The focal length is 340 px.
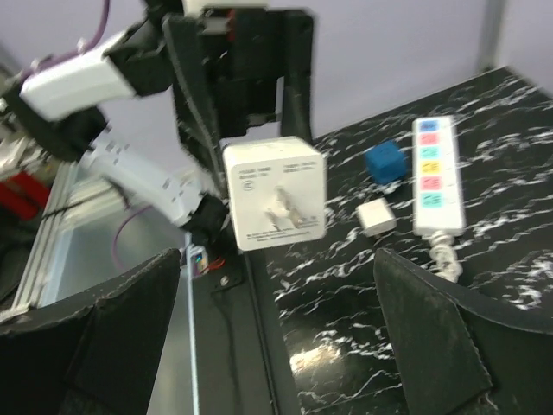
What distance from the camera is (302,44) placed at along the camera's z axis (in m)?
0.247

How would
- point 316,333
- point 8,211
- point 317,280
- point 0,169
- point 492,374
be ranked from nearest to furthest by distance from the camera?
point 492,374 < point 316,333 < point 317,280 < point 0,169 < point 8,211

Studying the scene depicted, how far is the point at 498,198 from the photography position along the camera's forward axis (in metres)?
0.618

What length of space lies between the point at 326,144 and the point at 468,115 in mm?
330

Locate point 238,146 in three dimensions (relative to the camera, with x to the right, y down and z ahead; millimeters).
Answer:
(-28, -43, 227)

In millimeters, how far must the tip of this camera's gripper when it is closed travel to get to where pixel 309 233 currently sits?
74

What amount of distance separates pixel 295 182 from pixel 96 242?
0.821 meters

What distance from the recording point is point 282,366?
0.550m

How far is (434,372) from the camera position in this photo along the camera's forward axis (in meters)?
0.092

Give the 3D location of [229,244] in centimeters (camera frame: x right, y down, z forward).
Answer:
(-10.5, 6.9, 70.7)

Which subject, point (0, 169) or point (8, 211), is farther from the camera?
point (8, 211)

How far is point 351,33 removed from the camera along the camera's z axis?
0.754 meters

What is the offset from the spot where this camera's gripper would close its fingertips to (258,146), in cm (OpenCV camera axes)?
(-1.2, -6.2, 7.5)

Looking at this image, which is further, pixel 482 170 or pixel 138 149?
pixel 138 149

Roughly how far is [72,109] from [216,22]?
0.988 feet

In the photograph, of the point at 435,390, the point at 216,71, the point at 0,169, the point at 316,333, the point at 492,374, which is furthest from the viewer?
the point at 0,169

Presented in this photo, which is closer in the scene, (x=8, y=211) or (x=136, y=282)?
(x=136, y=282)

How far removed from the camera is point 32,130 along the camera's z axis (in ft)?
1.507

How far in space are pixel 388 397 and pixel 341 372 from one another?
0.240 feet

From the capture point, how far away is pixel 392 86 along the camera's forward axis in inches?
34.56

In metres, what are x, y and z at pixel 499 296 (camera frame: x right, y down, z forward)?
(0.339, 0.132, 0.517)

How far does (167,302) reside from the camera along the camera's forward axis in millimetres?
132

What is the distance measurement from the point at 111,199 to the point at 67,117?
1.702ft

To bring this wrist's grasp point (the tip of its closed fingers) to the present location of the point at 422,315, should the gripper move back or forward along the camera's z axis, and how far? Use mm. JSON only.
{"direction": "back", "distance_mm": 50}

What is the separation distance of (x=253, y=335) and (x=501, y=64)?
882mm

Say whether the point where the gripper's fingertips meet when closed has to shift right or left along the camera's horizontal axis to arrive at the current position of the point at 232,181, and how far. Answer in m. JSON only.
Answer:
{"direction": "left", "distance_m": 0.026}

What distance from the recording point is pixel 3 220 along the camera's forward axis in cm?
228.4
